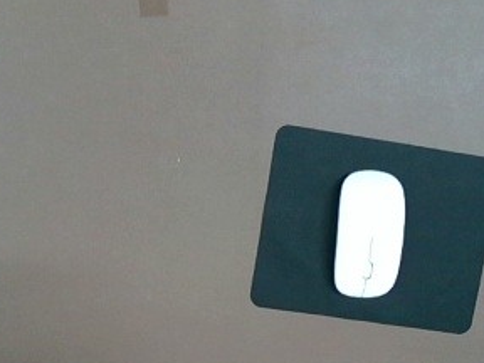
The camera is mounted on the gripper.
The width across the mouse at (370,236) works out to 6.0 centimetres.
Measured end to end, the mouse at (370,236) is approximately 11.4 centimetres.
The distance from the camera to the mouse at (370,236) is 57.1 centimetres.
